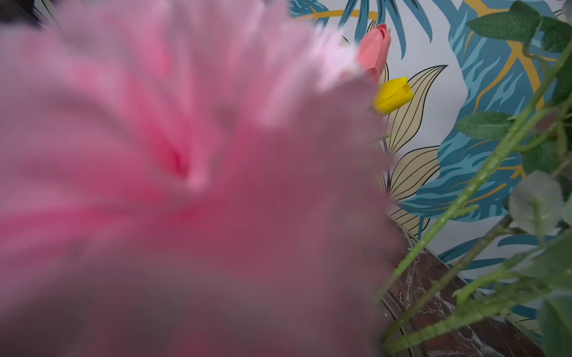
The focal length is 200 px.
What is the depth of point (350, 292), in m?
0.074
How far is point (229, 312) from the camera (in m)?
0.076
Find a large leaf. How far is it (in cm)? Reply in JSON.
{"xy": [487, 125], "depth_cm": 13.9}
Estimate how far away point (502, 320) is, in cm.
42.7
